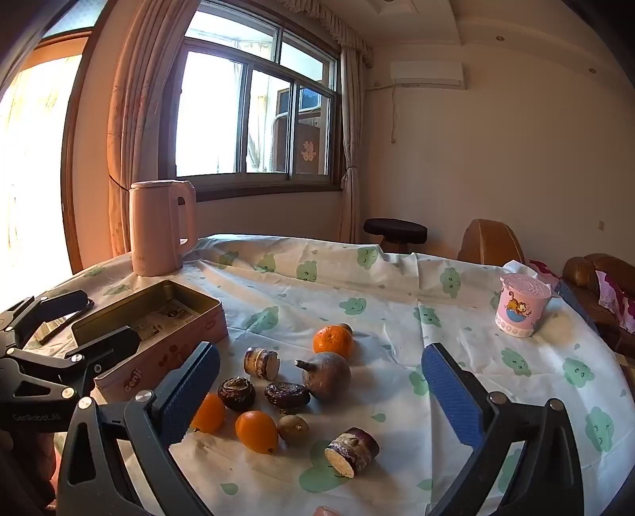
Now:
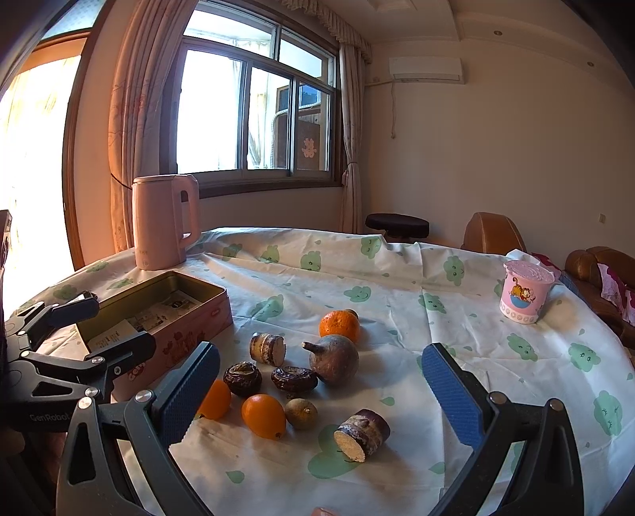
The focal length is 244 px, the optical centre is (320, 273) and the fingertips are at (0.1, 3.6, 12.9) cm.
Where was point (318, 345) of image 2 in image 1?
[310, 362]
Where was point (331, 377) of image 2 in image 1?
[323, 395]
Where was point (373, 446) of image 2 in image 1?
[362, 464]
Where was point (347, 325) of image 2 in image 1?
[341, 341]
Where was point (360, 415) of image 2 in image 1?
[350, 433]
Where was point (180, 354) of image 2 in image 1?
[176, 365]
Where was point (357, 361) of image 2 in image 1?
[349, 378]
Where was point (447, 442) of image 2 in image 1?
[436, 459]
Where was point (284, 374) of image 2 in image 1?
[277, 391]
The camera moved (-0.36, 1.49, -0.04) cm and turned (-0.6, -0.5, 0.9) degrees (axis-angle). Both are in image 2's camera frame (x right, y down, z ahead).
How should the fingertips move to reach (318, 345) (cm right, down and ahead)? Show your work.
Same point in image 1: (310, 362)
Lens distortion: too large to triangulate
Estimated depth ≈ 22.0 cm
Right of the camera = (x - centre x) * depth / focal length = (318 - 320) * 22.0 / 244 = -0.2 cm
Down from the camera = (y - centre y) * depth / focal length = (345 - 273) * 22.0 / 244 = 6.5 cm
From the fingertips = (right, down, depth) - fingertips = (-0.2, 6.5, 22.0) - (0.1, 3.6, 12.9) = (-0.3, 2.9, 9.1) cm
Is that point where the fingertips would close? no
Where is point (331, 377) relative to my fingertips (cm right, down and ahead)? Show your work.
Same point in image 1: (323, 395)
Lens distortion: too large to triangulate
Estimated depth ≈ 20.3 cm
Right of the camera ≈ 1.0 cm
Down from the camera ≈ 9.3 cm
From the fingertips = (right, down, depth) - fingertips = (1.0, 9.3, 20.3) - (0.1, 3.6, 12.9) = (0.9, 5.7, 7.4) cm
Is that point where the fingertips would close? no
